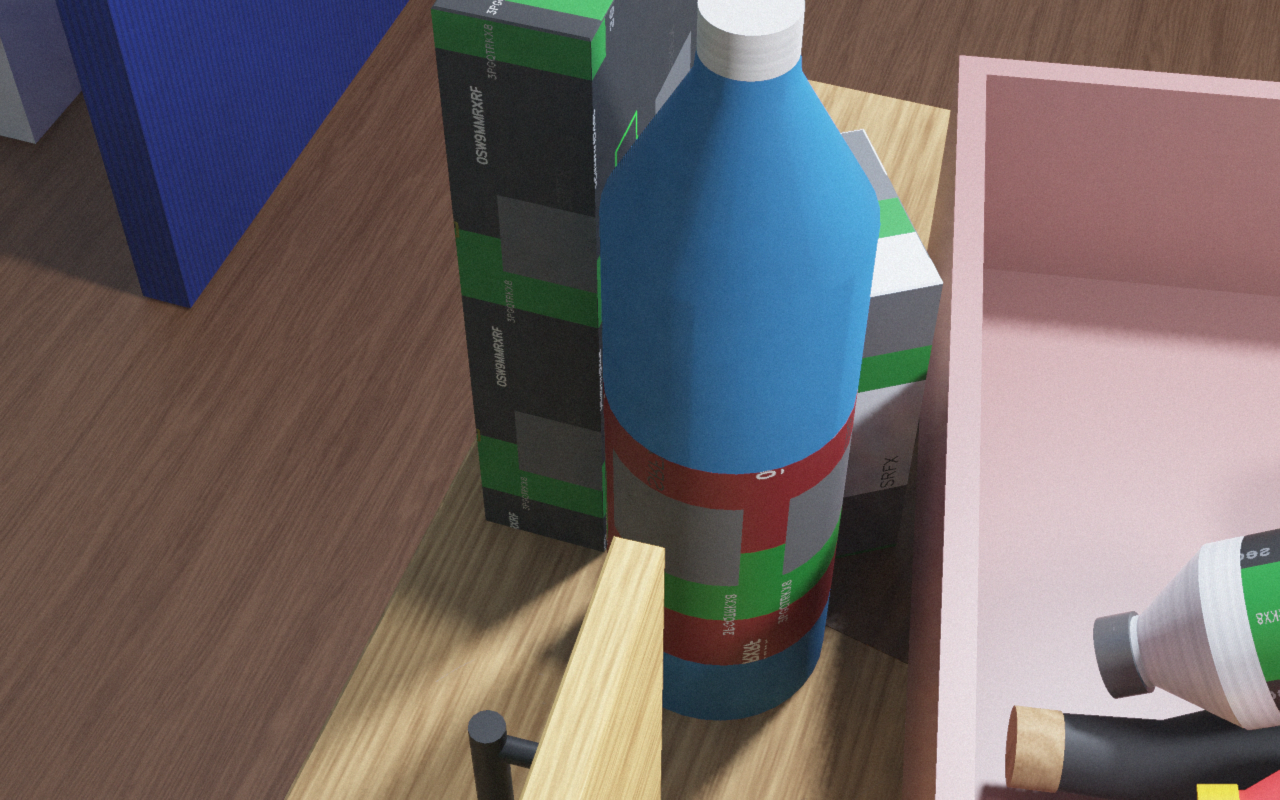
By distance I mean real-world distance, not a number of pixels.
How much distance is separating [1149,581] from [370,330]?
1.21 m

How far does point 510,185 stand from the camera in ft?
2.02

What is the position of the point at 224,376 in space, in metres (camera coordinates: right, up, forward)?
(-0.419, 0.024, 1.806)

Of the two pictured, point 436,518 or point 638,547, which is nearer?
point 638,547

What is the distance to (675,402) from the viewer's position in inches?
22.47

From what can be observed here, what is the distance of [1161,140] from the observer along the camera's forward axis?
79.8cm

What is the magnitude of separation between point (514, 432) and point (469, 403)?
1.07 meters

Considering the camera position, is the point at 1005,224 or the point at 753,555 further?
the point at 1005,224

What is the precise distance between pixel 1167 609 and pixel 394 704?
299 mm

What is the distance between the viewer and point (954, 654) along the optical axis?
0.59 meters

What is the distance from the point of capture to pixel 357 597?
5.341 ft

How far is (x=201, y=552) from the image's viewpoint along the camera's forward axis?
1.66m

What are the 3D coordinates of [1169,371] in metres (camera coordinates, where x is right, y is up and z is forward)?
(0.244, 0.013, 0.826)

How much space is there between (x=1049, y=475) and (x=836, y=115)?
25.9 centimetres

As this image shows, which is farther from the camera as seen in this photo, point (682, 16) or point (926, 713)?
point (682, 16)

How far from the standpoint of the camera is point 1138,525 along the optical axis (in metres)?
0.77

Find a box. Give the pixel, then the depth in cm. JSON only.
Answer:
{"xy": [538, 227], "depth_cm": 62.8}

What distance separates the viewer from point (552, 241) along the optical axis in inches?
24.84
